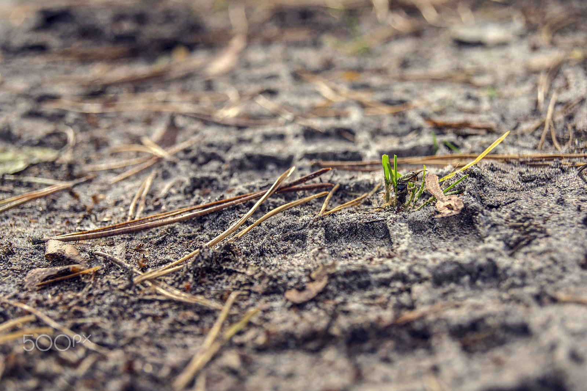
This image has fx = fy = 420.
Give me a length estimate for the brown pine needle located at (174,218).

I make the brown pine needle located at (174,218) about 74 millimeters.

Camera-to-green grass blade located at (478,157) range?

About 109 millimeters from the camera.

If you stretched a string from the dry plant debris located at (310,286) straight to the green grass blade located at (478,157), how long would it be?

57 millimeters or so.

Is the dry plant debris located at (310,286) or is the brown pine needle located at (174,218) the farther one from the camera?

The brown pine needle, by depth.

